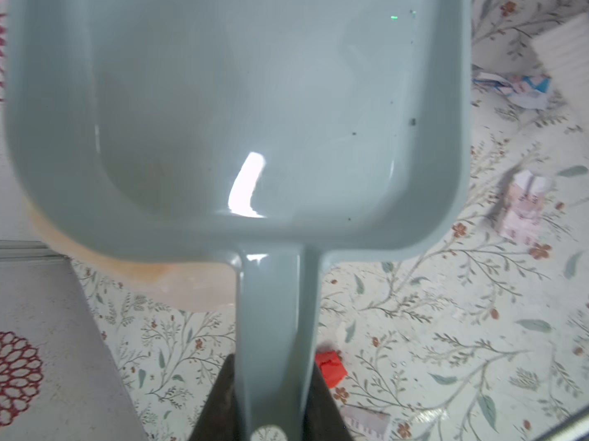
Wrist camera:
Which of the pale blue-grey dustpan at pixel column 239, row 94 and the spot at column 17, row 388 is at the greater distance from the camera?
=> The spot at column 17, row 388
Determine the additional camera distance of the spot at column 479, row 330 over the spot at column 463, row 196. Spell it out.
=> Twenty-five centimetres
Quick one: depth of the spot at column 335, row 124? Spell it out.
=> Ten centimetres
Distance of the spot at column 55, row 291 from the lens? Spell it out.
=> Sixty centimetres
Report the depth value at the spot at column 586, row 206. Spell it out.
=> Thirty-one centimetres
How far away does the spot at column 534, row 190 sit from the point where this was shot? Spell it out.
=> Thirty-three centimetres
